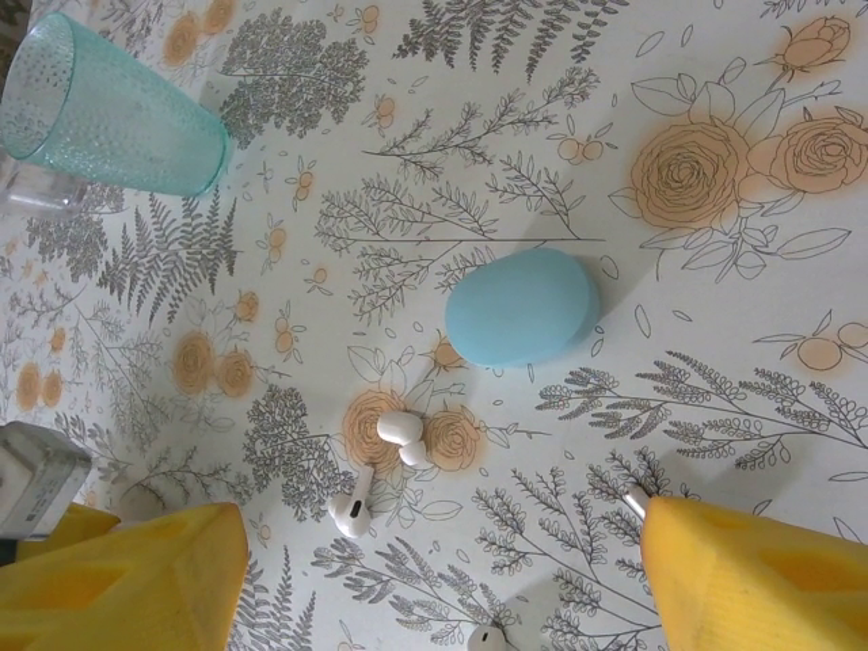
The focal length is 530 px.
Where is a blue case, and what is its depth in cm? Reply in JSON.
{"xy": [522, 308], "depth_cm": 19.6}
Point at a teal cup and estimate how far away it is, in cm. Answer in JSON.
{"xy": [109, 109], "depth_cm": 26.2}
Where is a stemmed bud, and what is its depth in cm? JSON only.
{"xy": [349, 516], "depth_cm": 23.8}
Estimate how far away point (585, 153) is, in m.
0.218
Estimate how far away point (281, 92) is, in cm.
31.9
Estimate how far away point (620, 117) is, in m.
0.213
